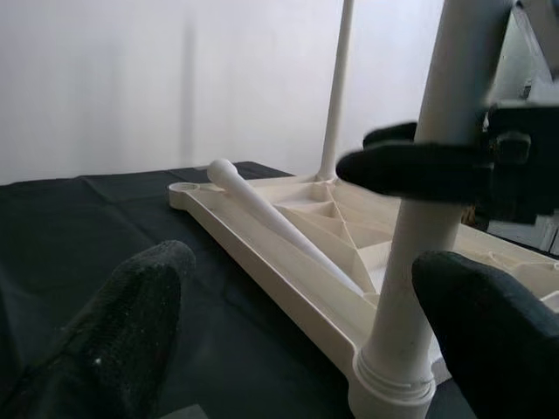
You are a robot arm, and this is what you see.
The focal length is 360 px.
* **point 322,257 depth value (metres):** 0.343
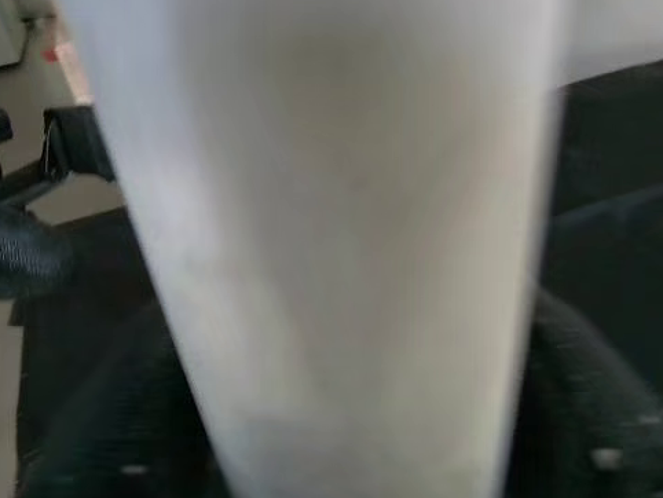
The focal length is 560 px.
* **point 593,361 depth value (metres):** 0.067
